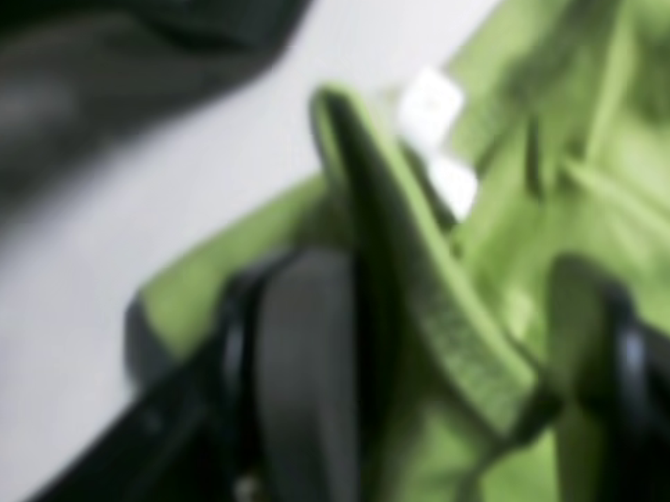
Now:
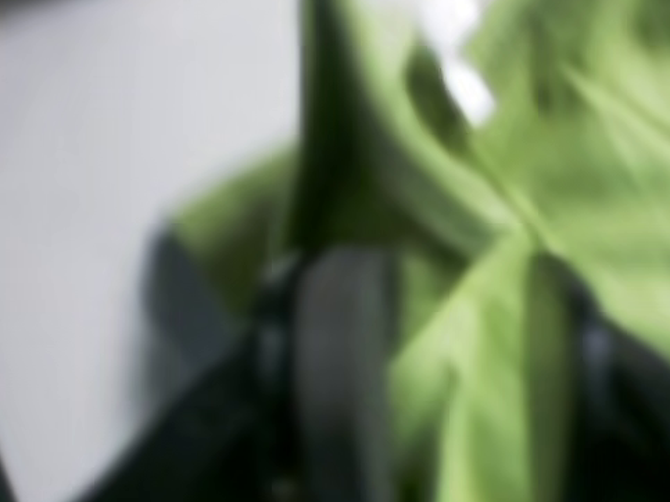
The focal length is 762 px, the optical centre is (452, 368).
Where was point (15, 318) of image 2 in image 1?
out of view
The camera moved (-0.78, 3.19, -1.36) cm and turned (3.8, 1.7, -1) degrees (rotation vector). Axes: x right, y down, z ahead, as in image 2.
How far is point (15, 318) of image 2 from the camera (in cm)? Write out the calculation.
Same point in image 1: out of view, so can't triangulate
Depth by eye: about 21.1 cm
